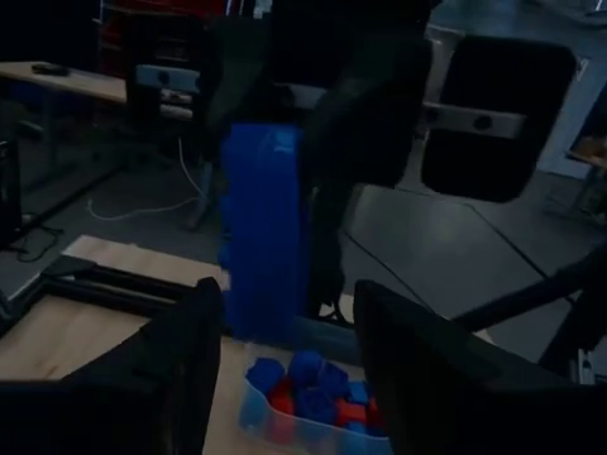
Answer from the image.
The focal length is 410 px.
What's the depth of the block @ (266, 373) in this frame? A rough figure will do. 467 mm
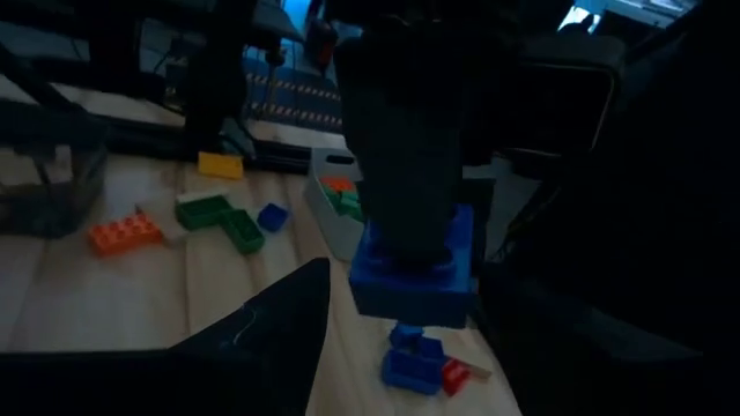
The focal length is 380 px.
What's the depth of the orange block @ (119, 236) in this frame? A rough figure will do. 416 mm
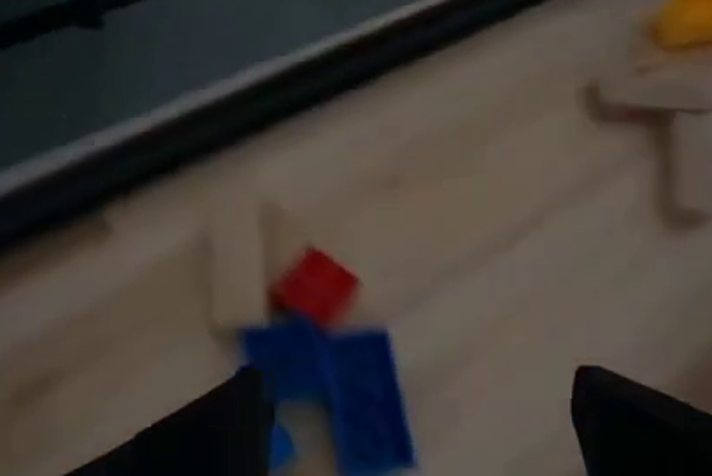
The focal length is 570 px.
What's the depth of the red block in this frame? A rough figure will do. 268 mm
